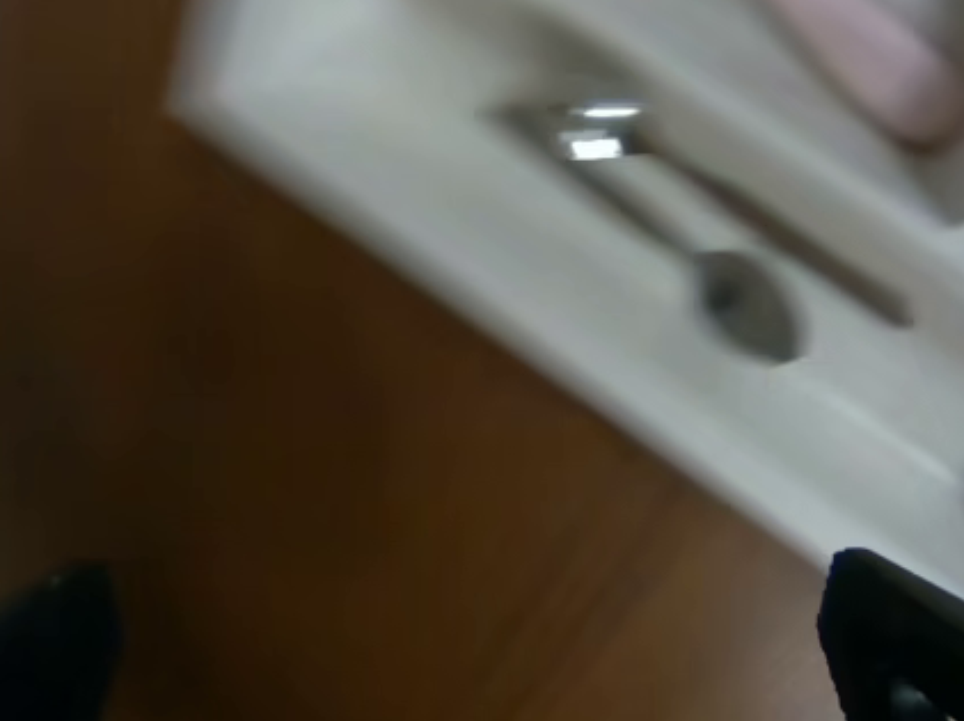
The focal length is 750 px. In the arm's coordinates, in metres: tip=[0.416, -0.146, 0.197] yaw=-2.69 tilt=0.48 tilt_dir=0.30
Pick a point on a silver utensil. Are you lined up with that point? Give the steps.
Silver utensil: at (745, 305)
Where the gripper would land: (735, 240)
Error right in the picture ~ 0.007 m
Error up in the picture ~ -0.023 m
Picture right, in the arm's axes = (cos(yaw), sin(yaw)) = (cos(-2.69), sin(-2.69)) = (-0.900, -0.436)
Picture up, in the arm's axes = (-sin(yaw), cos(yaw)) = (0.436, -0.900)
Move = error right * picture right + error up * picture up = 0.007 * (-0.900, -0.436) + (-0.023) * (0.436, -0.900) = (-0.016, 0.018) m
Target = tip + move = (0.416, -0.146) + (-0.016, 0.018) = (0.400, -0.128) m
Distance to move = sqrt((-0.016)**2 + 0.018**2) = 0.024 m
Lined up (within 0.02 m)? 0.024 >= 0.02, so no
